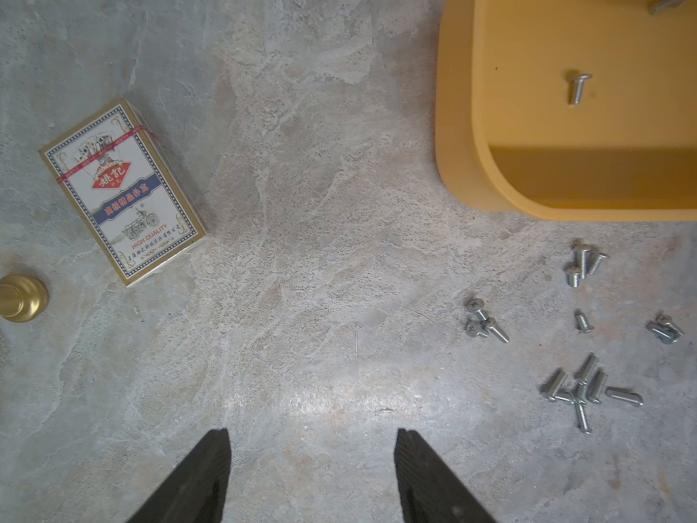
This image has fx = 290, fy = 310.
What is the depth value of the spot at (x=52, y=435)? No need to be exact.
approx. 18cm

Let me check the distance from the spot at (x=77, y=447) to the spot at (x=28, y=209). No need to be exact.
approx. 15cm

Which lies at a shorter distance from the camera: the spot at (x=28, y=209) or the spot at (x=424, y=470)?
the spot at (x=424, y=470)

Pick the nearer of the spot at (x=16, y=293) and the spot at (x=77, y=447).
the spot at (x=16, y=293)

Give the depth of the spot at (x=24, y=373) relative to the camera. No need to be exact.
approx. 17cm

